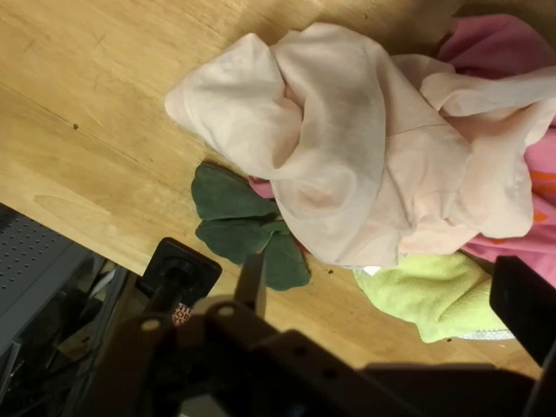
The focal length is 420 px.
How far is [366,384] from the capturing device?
0.257 ft

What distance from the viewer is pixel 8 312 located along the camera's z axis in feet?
3.407

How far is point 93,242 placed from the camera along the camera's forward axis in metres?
0.508

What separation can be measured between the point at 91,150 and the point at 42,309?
0.834 m

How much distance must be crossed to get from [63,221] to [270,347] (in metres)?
0.474

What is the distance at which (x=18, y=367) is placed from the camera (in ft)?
3.803

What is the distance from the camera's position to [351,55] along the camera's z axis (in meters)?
0.261

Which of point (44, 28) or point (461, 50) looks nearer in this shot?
point (461, 50)

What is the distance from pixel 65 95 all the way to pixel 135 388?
38.7cm

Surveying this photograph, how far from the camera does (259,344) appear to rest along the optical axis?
0.094 m

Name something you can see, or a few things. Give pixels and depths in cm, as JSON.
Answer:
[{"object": "peach cloth", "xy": [344, 145], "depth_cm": 23.7}, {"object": "yellow-green cloth", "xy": [431, 292], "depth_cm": 36.3}]

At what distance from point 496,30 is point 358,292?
0.285 m

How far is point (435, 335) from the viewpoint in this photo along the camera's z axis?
37.4 centimetres

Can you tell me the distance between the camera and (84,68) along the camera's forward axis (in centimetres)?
38.5

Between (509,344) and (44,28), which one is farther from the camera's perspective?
(509,344)

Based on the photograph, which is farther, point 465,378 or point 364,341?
point 364,341

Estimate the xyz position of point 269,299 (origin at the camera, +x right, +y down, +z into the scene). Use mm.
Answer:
(-9, 106, 497)

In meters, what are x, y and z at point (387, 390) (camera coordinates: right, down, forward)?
(0.020, 0.034, 0.078)
